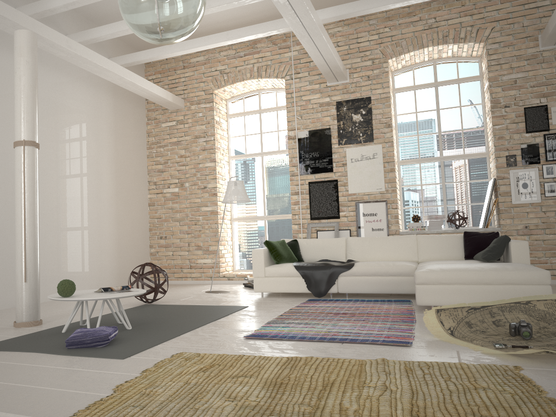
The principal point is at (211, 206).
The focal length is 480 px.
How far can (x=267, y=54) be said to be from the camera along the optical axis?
9027mm

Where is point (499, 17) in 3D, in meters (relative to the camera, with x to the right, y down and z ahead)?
(4.45, -2.92, 7.47)

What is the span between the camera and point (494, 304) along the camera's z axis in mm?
3890

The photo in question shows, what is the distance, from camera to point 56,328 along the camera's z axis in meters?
4.66

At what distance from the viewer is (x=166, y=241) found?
382 inches

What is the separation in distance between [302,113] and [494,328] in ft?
18.4

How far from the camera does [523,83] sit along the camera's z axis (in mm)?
7295

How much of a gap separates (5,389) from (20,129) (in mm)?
3074

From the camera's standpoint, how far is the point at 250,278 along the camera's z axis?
796cm

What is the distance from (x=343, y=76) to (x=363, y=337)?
5561 millimetres

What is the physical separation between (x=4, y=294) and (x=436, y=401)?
5.71 meters

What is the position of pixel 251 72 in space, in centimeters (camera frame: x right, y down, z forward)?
(75, -252, 914)

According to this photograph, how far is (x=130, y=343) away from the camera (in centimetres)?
383

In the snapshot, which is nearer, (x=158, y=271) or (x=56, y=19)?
(x=158, y=271)

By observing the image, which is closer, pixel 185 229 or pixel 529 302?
pixel 529 302

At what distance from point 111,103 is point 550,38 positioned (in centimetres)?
701

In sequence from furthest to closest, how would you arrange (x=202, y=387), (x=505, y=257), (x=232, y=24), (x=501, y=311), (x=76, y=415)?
1. (x=232, y=24)
2. (x=505, y=257)
3. (x=501, y=311)
4. (x=202, y=387)
5. (x=76, y=415)

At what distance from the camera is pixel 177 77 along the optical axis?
9.80 metres

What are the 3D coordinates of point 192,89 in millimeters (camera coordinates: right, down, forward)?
(-375, -2327, 9654)

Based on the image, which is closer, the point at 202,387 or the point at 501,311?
the point at 202,387

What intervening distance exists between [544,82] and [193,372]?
7196 mm

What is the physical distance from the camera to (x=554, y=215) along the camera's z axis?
7.05m

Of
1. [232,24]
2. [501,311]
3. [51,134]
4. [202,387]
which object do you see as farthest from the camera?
[232,24]
